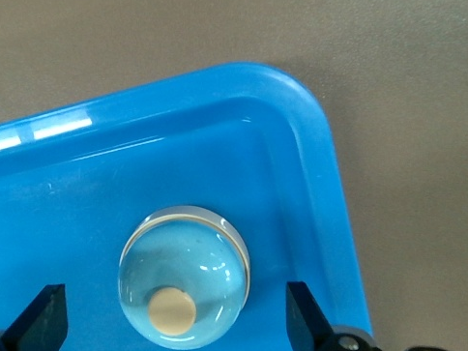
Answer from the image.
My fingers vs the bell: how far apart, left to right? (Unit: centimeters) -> right 0.4 cm
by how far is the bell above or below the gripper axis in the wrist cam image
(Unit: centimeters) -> up 1.0 cm
